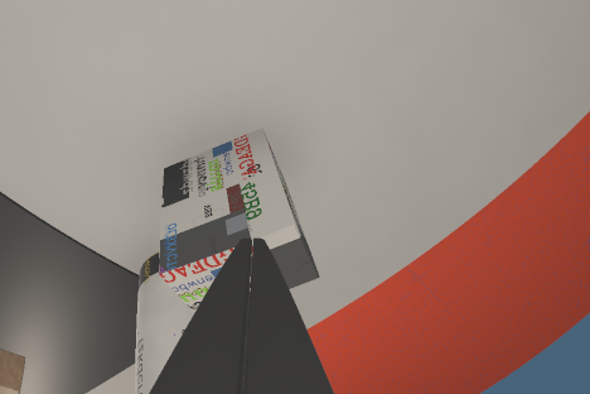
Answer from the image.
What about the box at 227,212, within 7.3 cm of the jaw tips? yes
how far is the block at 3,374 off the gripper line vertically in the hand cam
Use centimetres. down 22.5 cm
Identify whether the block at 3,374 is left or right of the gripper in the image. left
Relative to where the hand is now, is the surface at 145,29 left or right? left
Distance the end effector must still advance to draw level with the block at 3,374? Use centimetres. about 0.7 cm
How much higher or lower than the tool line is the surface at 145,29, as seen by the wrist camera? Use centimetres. up 5.9 cm
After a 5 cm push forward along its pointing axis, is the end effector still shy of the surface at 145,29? yes
